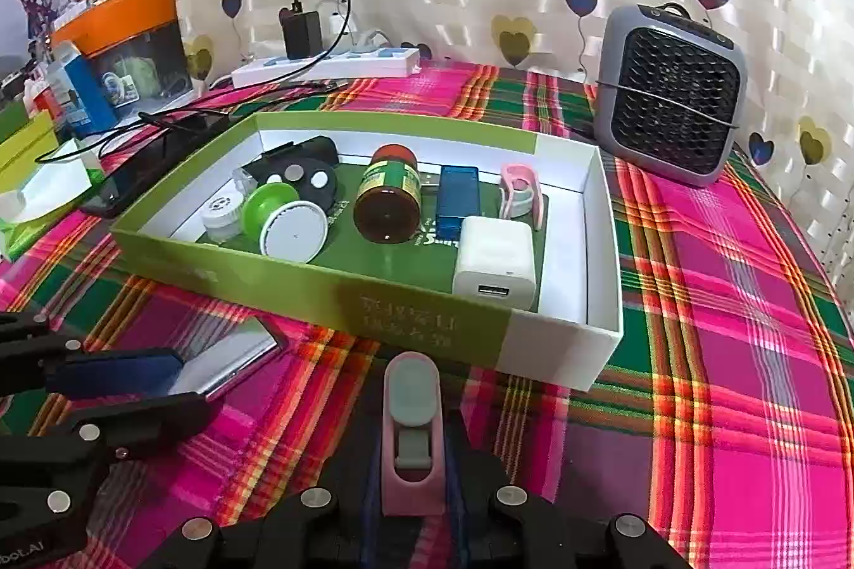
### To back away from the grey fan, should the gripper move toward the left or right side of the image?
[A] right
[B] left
[B] left

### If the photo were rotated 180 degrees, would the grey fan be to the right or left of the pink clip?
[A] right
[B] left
[B] left

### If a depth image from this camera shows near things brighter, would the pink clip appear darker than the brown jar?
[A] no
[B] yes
[A] no

